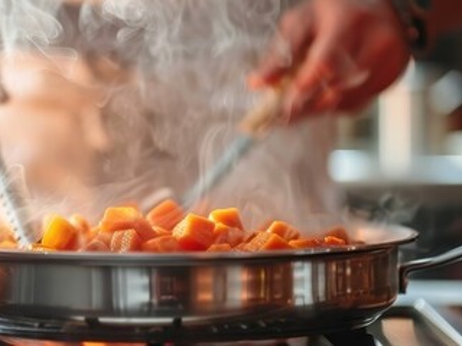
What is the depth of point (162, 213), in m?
1.098
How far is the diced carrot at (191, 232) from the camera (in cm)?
99.2
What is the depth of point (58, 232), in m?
0.984
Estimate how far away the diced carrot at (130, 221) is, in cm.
100.9
